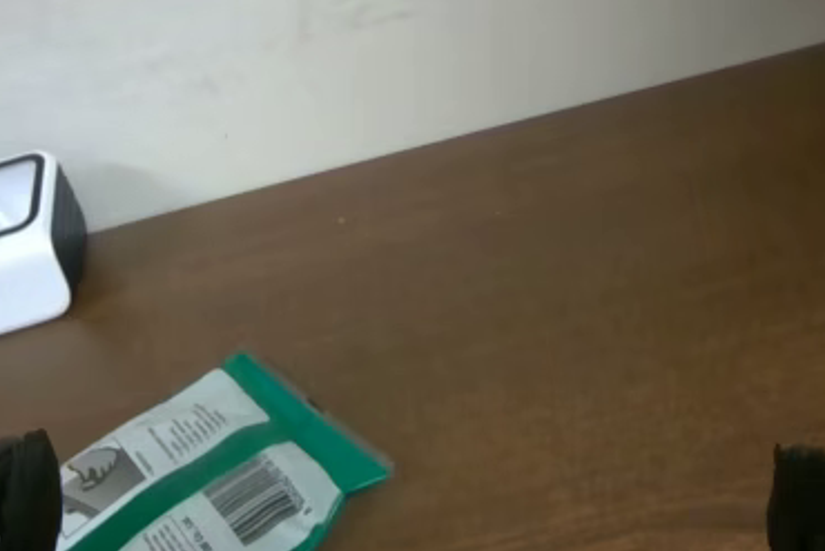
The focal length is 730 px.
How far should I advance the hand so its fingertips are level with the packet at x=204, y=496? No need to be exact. 16cm
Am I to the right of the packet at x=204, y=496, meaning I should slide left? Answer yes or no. yes
